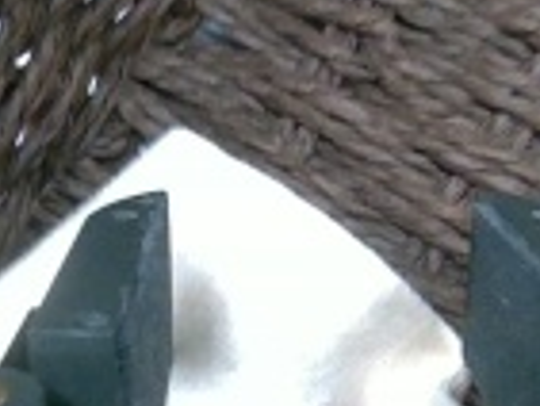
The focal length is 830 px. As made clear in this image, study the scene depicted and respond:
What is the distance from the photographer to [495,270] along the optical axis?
91 millimetres

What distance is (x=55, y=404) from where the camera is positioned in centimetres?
7.2

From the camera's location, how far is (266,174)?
0.136 meters

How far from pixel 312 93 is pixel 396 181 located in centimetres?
2.0

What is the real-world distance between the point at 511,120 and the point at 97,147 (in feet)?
0.221

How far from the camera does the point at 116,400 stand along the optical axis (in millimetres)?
72

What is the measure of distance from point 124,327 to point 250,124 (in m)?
0.069

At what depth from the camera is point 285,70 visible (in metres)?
0.138

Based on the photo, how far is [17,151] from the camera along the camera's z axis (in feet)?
0.401

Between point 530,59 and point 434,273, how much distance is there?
0.037m

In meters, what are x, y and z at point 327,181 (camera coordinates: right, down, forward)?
(0.009, -0.003, 0.134)

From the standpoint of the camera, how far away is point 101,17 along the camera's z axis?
0.120 m

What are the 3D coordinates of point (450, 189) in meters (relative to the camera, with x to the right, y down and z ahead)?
(0.028, -0.002, 0.131)

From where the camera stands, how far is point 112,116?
0.462ft

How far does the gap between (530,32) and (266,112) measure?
44mm

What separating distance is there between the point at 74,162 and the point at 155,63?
22 millimetres

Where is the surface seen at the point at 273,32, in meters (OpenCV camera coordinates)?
(0.001, -0.028, 0.139)

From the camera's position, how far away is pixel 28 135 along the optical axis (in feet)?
0.403
